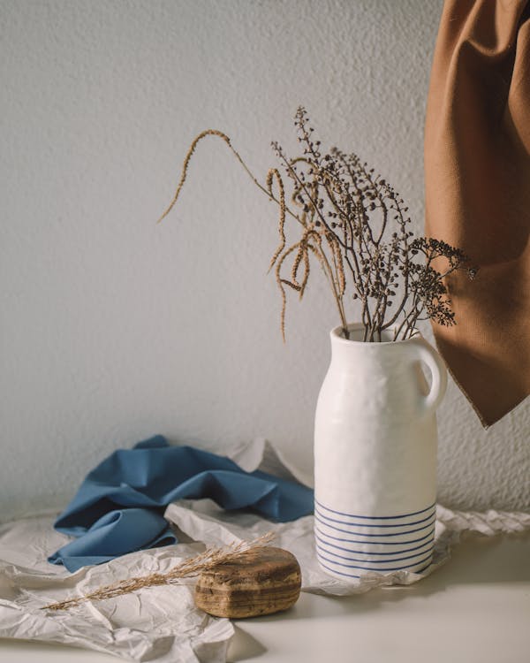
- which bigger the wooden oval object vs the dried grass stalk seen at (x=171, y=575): the dried grass stalk
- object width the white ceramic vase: 0.112 m
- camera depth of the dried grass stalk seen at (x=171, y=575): 1.179 m
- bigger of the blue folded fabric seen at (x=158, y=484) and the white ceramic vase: the blue folded fabric
